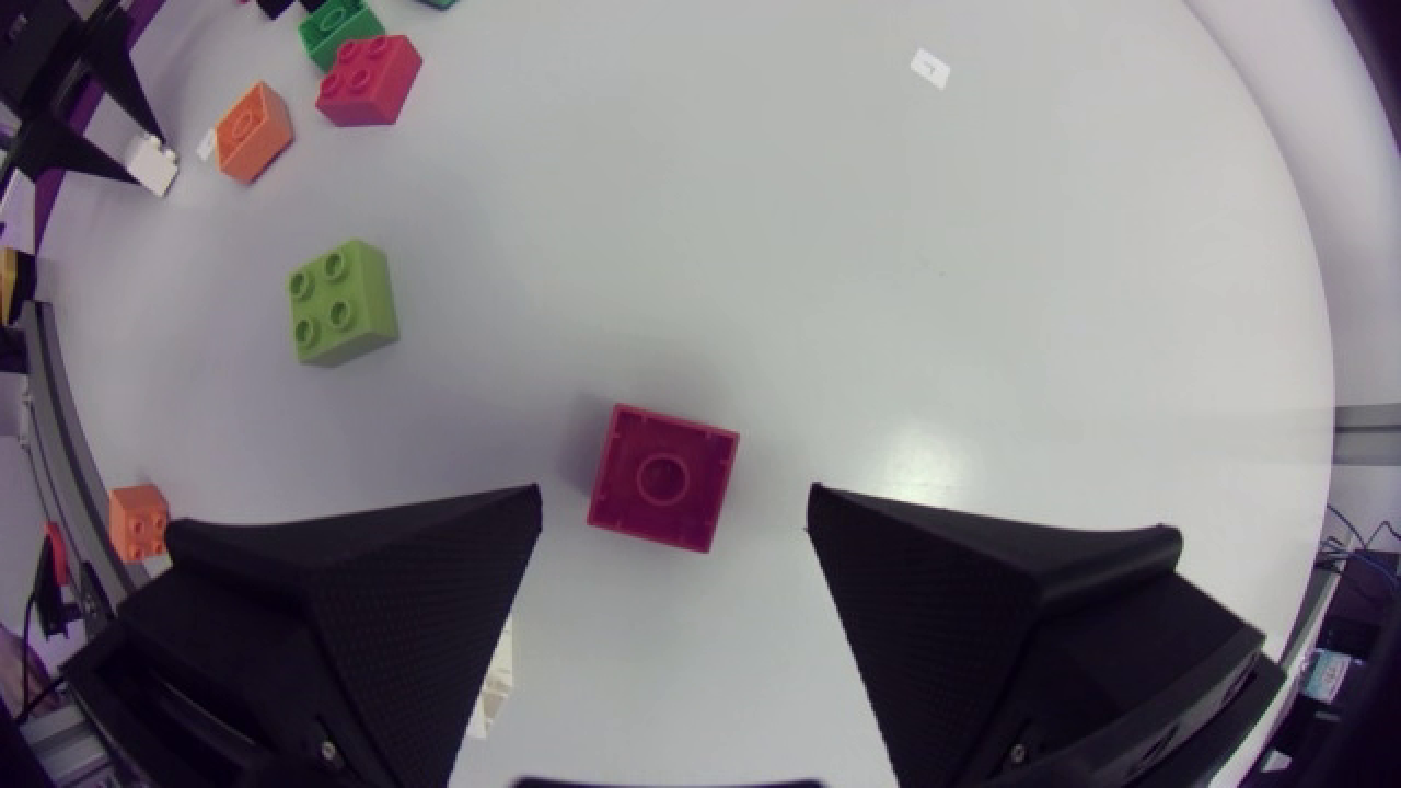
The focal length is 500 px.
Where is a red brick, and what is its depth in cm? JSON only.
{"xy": [664, 471], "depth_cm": 12.5}
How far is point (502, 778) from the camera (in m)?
0.132
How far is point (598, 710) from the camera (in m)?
0.136
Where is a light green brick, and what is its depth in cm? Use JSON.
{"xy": [342, 300], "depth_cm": 12.3}
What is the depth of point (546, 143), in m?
0.149
